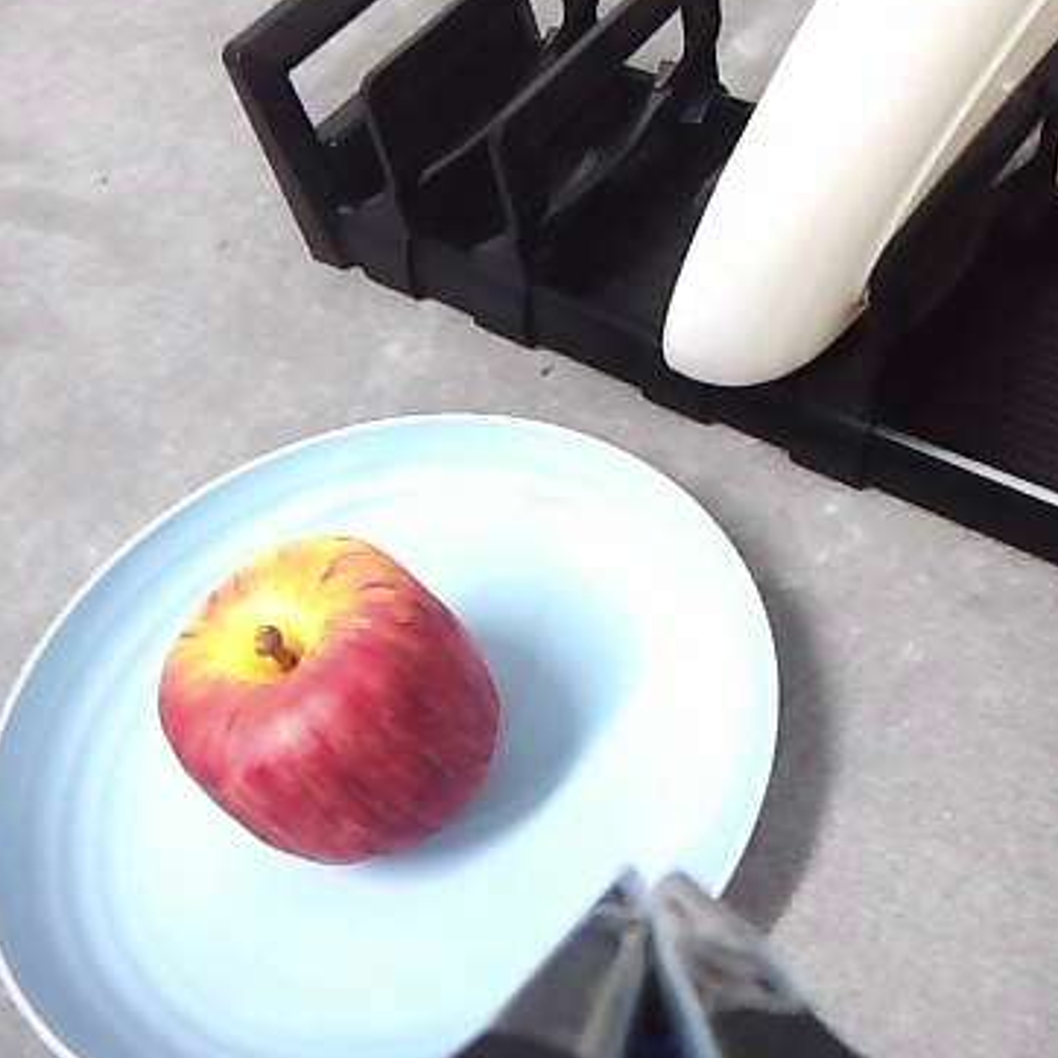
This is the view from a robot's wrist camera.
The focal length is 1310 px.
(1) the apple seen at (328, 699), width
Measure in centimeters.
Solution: 7.5 centimeters
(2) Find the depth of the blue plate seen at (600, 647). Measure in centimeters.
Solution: 35.1 centimeters
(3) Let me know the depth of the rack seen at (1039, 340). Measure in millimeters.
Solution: 382 millimeters
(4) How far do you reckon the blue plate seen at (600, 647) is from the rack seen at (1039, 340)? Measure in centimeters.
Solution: 15.7 centimeters
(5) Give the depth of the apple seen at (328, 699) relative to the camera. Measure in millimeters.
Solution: 276 millimeters
